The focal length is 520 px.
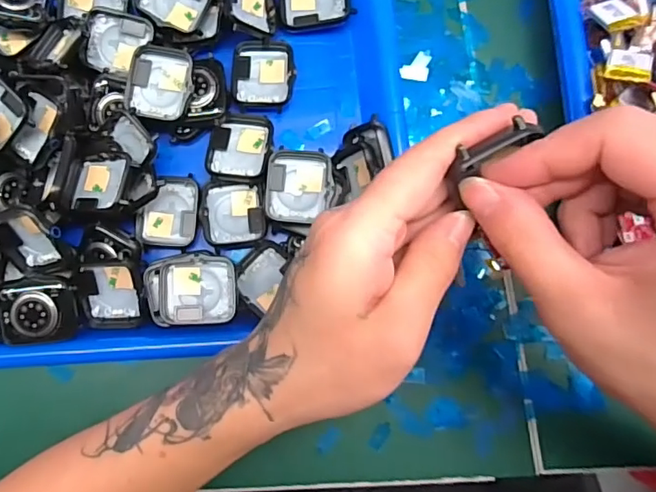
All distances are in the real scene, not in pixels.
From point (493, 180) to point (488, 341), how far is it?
0.138 m

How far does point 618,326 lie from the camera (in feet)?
0.630

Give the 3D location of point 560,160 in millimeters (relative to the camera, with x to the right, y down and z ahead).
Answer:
(76, -30, 194)

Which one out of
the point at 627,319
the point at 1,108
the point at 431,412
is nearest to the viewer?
the point at 627,319

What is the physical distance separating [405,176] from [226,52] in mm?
173

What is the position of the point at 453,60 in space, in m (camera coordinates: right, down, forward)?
(0.075, -0.117, 0.338)

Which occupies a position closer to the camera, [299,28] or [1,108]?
[1,108]

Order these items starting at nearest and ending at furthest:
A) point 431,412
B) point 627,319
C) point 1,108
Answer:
point 627,319
point 1,108
point 431,412

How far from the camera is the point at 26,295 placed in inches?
10.08

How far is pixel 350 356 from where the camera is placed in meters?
0.200

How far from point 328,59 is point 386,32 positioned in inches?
1.59

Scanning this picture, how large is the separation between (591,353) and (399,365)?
0.204 ft

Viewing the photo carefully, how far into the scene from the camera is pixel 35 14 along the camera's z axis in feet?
0.916

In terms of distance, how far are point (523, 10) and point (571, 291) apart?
0.741 feet

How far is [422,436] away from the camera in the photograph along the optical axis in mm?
313

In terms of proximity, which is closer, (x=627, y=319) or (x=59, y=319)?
(x=627, y=319)

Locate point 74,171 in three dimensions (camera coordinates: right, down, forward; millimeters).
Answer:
(-147, -43, 274)

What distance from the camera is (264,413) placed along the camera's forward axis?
21.5 cm

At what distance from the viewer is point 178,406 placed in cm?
22.2

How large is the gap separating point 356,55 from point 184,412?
234mm

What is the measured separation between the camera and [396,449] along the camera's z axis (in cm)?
31.1

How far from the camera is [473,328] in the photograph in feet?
1.051
